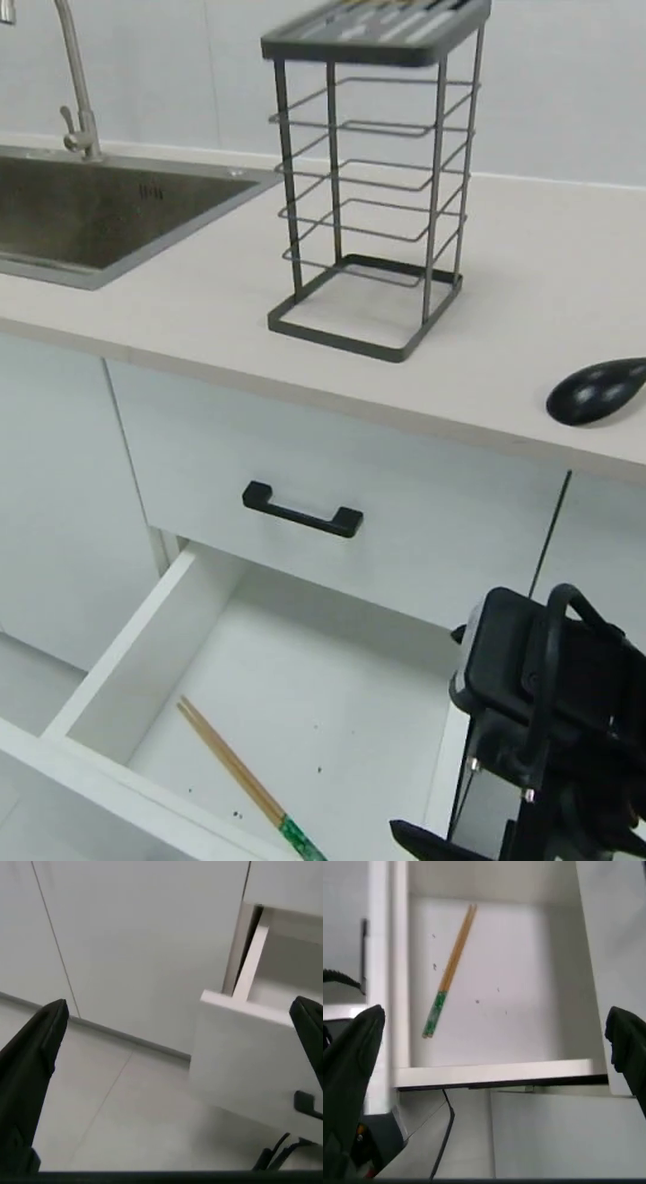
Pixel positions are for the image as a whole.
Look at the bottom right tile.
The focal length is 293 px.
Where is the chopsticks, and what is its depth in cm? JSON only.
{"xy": [449, 974], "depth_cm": 45.4}
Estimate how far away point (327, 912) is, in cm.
80.8
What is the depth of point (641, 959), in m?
0.24
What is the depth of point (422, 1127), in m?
0.53
